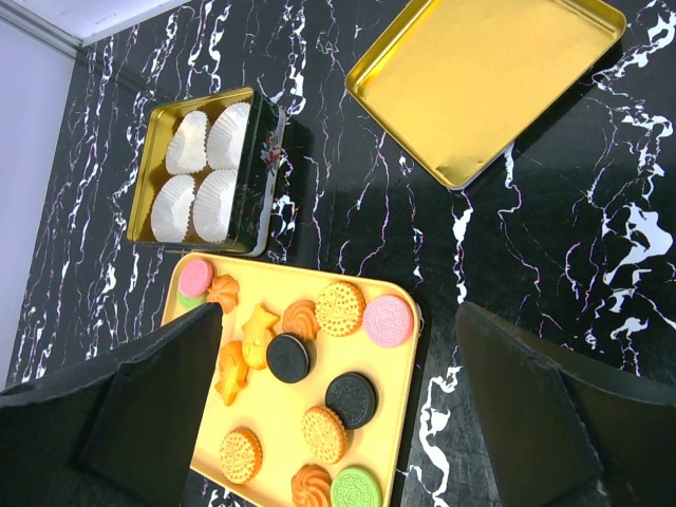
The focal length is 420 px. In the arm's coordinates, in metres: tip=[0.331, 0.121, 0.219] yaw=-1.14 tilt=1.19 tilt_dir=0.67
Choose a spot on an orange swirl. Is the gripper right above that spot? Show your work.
Orange swirl: at (311, 483)
Going straight down, the gripper lands at: (471, 340)
Offset right in the picture ≈ -0.141 m
Offset up in the picture ≈ -0.116 m
Picture right, in the arm's axes = (cos(yaw), sin(yaw)) = (cos(-1.14), sin(-1.14)) = (0.418, -0.909)
Picture up, in the arm's axes = (-sin(yaw), cos(yaw)) = (0.909, 0.418)
Move = offset right × picture right + offset up × picture up = -0.141 × (0.418, -0.909) + (-0.116) × (0.909, 0.418) = (-0.164, 0.080) m
Goal = tip + move = (0.331, 0.121) + (-0.164, 0.080) = (0.167, 0.201) m
Length of the move = √((-0.164)² + 0.080²) = 0.182 m
Lined up (within 0.02 m)? 0.182 ≥ 0.02, so no
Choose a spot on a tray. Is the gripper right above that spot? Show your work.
Tray: at (456, 78)
Going straight down, the gripper lands at: (471, 340)
Offset right in the picture ≈ 0.009 m, after correcting for the viewing angle (in raw pixels, the point is left of the landing spot)
Offset up in the picture ≈ 0.227 m
Picture right, in the arm's axes = (cos(yaw), sin(yaw)) = (cos(-1.14), sin(-1.14)) = (0.418, -0.909)
Picture up, in the arm's axes = (-sin(yaw), cos(yaw)) = (0.909, 0.418)
Move = offset right × picture right + offset up × picture up = 0.009 × (0.418, -0.909) + 0.227 × (0.909, 0.418) = (0.210, 0.087) m
Goal = tip + move = (0.331, 0.121) + (0.210, 0.087) = (0.541, 0.208) m
Length of the move = √(0.210² + 0.087²) = 0.227 m
Lined up (within 0.02 m)? 0.227 ≥ 0.02, so no
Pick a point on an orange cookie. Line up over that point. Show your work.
Orange cookie: at (324, 435)
Going straight down, the gripper lands at: (471, 340)
Offset right in the picture ≈ -0.121 m
Offset up in the picture ≈ -0.075 m
Picture right, in the arm's axes = (cos(yaw), sin(yaw)) = (cos(-1.14), sin(-1.14)) = (0.418, -0.909)
Picture up, in the arm's axes = (-sin(yaw), cos(yaw)) = (0.909, 0.418)
Move = offset right × picture right + offset up × picture up = -0.121 × (0.418, -0.909) + (-0.075) × (0.909, 0.418) = (-0.119, 0.079) m
Goal = tip + move = (0.331, 0.121) + (-0.119, 0.079) = (0.212, 0.200) m
Length of the move = √((-0.119)² + 0.079²) = 0.143 m
Lined up before moving (within 0.02 m)? 0.143 ≥ 0.02, so no
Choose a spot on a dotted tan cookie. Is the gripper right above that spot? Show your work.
Dotted tan cookie: at (339, 308)
Going straight down, the gripper lands at: (471, 340)
Offset right in the picture ≈ -0.109 m
Offset up in the picture ≈ 0.030 m
Picture right, in the arm's axes = (cos(yaw), sin(yaw)) = (cos(-1.14), sin(-1.14)) = (0.418, -0.909)
Picture up, in the arm's axes = (-sin(yaw), cos(yaw)) = (0.909, 0.418)
Move = offset right × picture right + offset up × picture up = -0.109 × (0.418, -0.909) + 0.030 × (0.909, 0.418) = (-0.018, 0.112) m
Goal = tip + move = (0.331, 0.121) + (-0.018, 0.112) = (0.313, 0.233) m
Length of the move = √((-0.018)² + 0.112²) = 0.113 m
Lined up (within 0.02 m)? 0.113 ≥ 0.02, so no
